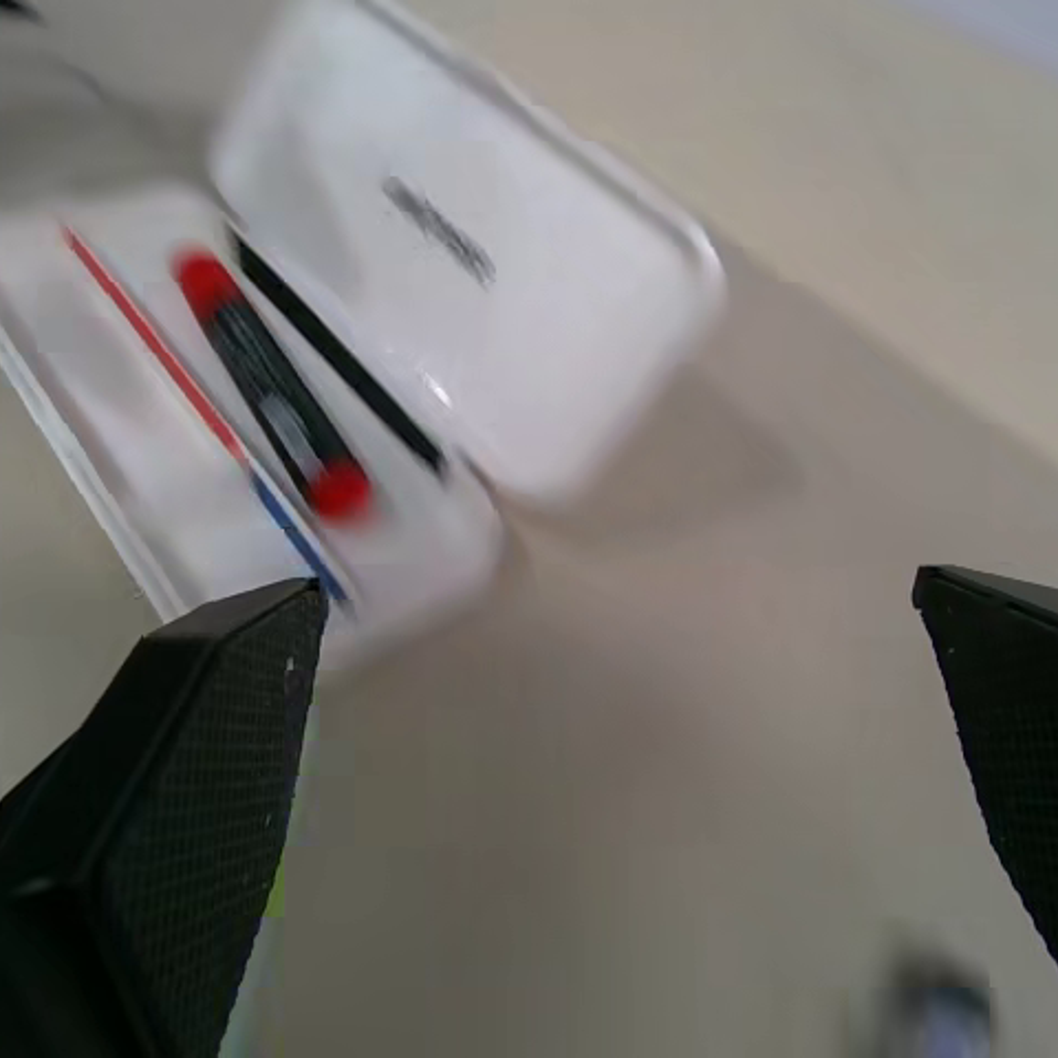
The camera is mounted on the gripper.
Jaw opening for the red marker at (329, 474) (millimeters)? 18 mm
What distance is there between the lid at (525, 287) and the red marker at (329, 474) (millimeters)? 86 mm
